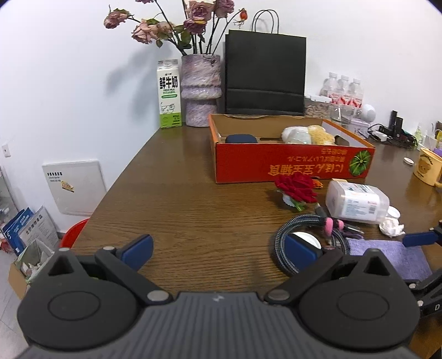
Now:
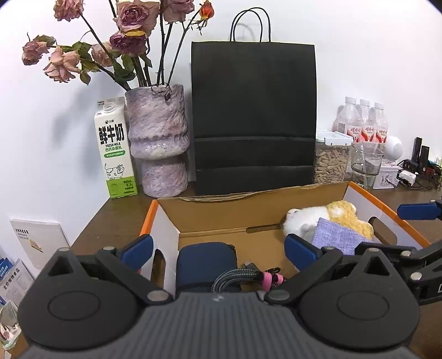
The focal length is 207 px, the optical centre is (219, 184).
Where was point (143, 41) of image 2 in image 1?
[203, 26]
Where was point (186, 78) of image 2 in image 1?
[221, 51]
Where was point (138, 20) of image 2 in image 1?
[203, 14]
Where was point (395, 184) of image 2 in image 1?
[366, 136]
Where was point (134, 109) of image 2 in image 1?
[189, 67]
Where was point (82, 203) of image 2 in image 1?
[126, 139]
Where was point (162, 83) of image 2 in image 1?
[209, 53]
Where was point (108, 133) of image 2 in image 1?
[166, 82]
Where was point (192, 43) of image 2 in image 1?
[229, 30]
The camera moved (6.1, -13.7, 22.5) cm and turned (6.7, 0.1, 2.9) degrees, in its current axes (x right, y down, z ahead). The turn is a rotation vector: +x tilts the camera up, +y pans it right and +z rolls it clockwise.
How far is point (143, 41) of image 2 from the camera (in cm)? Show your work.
In image 1: (203, 26)
Lens distortion: too large to triangulate
Estimated depth: about 25.7 cm
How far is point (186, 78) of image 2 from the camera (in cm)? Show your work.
In image 1: (221, 51)
Lens distortion: too large to triangulate
Estimated depth: about 44.2 cm
